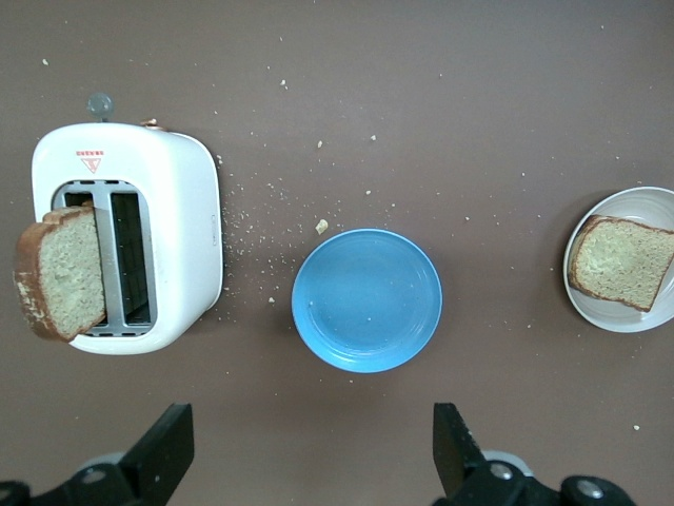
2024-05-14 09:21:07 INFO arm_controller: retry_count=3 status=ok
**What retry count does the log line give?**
3 retries

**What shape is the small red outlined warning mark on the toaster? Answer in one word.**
Triangle

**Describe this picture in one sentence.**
A white toaster with a slice of bread sticking out of it, an empty blue plate and a white plate holding another slice of bread sit on a brown surface scattered with crumbs, with black gripper parts at the bottom edge.

**Please give distance of the blue plate located at 367,300 from the point at 626,180. In cm, please.**
~37.9cm

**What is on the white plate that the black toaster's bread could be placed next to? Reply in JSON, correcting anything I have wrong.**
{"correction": "The toaster is white, not black.", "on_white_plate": "a slice of bread"}

